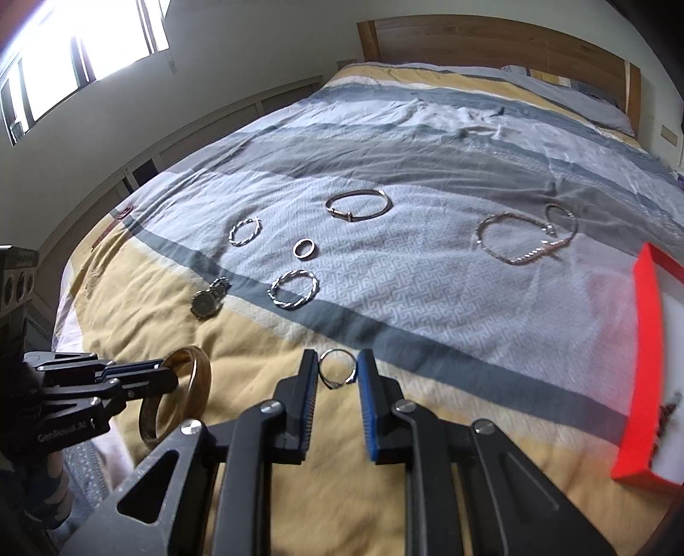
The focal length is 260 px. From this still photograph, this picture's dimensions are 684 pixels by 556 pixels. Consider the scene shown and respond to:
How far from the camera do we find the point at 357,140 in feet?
1.369

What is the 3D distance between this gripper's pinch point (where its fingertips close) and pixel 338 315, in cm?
5.4

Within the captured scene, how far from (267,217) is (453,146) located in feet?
1.008

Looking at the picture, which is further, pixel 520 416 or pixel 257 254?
pixel 257 254

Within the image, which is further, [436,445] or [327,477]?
[327,477]

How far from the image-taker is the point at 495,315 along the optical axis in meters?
0.154

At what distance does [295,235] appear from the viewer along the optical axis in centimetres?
25.4

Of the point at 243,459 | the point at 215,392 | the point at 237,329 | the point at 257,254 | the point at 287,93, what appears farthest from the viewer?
the point at 287,93

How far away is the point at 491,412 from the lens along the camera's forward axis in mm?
115

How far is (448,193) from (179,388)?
315mm

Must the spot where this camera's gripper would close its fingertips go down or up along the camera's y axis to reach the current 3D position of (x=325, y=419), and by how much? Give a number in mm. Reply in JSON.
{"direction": "down", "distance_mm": 36}

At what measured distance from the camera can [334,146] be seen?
0.414 meters

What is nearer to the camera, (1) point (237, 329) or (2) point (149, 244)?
(1) point (237, 329)

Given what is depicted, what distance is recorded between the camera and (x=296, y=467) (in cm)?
11.4

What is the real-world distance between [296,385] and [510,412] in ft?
0.389

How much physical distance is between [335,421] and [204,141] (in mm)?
1565

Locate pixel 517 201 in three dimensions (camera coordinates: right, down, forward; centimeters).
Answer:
(20.1, -9.7, 23.2)

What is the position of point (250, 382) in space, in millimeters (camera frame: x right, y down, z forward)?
(-57, 62, 158)

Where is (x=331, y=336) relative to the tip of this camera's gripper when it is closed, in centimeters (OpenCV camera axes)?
(-0.6, -0.5, 4.2)

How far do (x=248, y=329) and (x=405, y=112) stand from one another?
2.017 ft

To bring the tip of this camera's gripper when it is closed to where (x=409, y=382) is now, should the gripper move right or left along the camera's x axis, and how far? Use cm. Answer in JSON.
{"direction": "right", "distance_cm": 4.0}

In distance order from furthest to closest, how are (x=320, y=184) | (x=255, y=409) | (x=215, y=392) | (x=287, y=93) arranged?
(x=287, y=93)
(x=320, y=184)
(x=215, y=392)
(x=255, y=409)

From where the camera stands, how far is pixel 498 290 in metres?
0.167

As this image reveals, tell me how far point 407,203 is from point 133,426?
33.2 cm

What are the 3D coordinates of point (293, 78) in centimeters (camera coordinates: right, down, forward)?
(-32.4, -151.7, 142.9)

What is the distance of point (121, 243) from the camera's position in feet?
1.180

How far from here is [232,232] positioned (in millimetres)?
285
